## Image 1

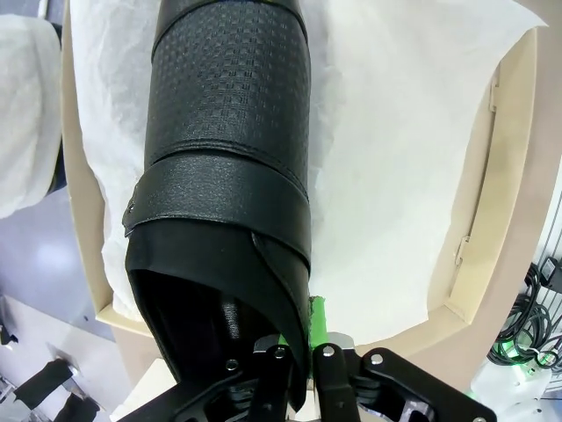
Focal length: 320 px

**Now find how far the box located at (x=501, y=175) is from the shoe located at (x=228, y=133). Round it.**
29 cm

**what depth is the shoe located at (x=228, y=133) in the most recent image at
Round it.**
10 cm

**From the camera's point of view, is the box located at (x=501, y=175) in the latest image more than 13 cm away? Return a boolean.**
true

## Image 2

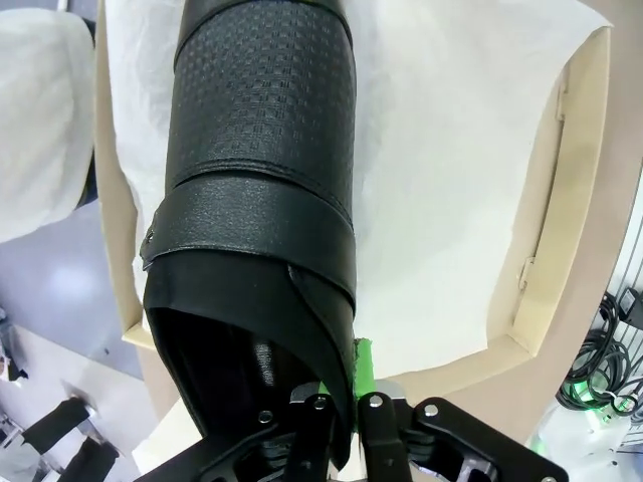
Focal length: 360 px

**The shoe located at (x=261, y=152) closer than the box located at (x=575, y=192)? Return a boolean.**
true

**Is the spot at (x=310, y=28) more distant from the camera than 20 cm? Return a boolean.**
false

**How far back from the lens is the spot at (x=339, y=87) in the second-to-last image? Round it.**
18 cm

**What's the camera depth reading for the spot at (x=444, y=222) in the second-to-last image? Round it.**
27 cm

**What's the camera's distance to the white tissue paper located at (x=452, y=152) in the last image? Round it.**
23 cm

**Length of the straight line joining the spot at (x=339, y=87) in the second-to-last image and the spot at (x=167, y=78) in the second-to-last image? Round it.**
11 cm

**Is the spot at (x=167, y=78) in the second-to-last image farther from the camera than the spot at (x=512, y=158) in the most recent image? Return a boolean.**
false

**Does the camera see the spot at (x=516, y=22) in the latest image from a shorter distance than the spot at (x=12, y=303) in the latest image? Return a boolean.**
true

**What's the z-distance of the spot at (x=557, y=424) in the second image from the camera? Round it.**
51 cm

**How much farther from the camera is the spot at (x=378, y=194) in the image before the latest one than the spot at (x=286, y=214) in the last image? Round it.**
12 cm

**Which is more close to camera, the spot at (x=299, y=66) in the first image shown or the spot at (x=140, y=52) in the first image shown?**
the spot at (x=299, y=66) in the first image shown

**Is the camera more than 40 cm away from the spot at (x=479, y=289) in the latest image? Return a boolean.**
false

